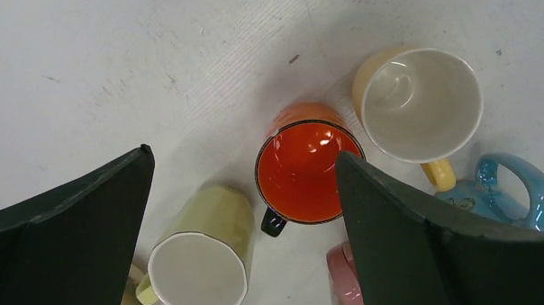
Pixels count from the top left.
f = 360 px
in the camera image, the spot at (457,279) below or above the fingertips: below
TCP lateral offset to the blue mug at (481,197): 20.5 cm right
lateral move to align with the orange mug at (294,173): 4.5 cm right
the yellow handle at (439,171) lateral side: right
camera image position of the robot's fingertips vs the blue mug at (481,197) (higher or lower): higher
